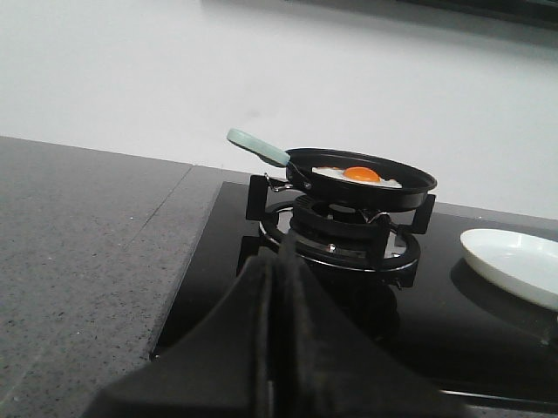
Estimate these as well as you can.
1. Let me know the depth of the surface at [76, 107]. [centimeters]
I'd estimate 70.6 centimeters.
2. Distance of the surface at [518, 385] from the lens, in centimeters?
About 27.9 centimeters.
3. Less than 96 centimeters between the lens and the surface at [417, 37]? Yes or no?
Yes.
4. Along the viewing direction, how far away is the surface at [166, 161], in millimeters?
731 millimeters, roughly.
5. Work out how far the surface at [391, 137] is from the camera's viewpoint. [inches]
That's 28.7 inches.
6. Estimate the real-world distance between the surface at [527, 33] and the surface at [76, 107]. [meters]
Best guess: 0.732 meters.
